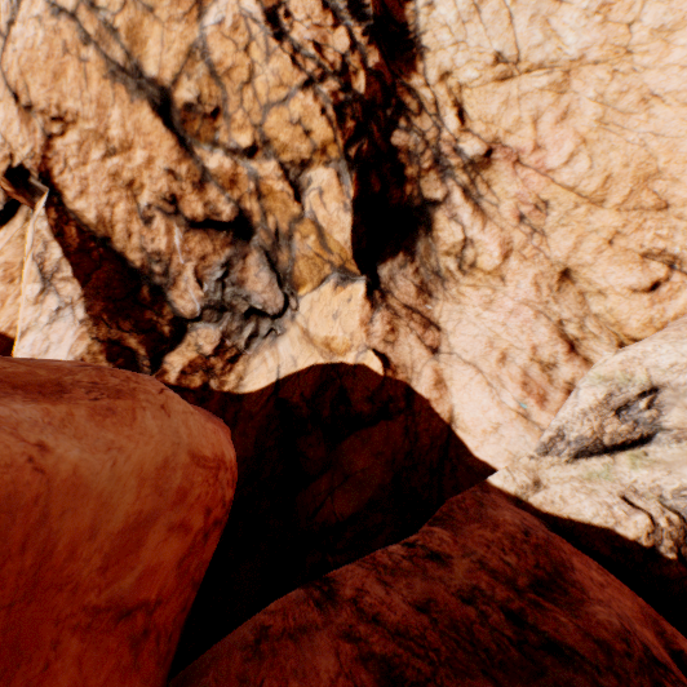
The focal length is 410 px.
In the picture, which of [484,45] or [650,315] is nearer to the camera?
[650,315]

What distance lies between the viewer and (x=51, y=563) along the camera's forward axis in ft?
11.0

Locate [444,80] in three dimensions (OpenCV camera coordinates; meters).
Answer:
(3.19, -8.42, 13.52)

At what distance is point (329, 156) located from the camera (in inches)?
481

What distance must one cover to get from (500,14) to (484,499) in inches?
577

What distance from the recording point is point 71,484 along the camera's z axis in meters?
3.68

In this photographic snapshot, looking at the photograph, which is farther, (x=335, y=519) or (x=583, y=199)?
(x=583, y=199)

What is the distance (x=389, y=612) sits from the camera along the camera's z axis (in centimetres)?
575

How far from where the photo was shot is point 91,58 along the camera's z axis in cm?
1287

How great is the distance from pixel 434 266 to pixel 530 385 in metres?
5.01

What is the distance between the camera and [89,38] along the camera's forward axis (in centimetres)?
1265

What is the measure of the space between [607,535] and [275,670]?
6282 millimetres

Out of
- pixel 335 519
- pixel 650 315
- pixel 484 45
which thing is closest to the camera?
pixel 335 519

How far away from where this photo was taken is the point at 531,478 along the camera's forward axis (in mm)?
8710

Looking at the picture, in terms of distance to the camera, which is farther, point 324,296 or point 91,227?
point 91,227

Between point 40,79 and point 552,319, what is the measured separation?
59.7 ft

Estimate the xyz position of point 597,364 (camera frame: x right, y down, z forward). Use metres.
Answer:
(5.27, 0.45, 9.03)

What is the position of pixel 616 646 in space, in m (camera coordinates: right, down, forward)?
(3.19, 3.57, 5.09)

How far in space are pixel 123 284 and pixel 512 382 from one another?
1348 cm

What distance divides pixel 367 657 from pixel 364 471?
500 cm

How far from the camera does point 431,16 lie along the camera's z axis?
44.5 ft

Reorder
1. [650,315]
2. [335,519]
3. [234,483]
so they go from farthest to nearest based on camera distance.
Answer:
1. [650,315]
2. [335,519]
3. [234,483]

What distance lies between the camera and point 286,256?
47.2 ft
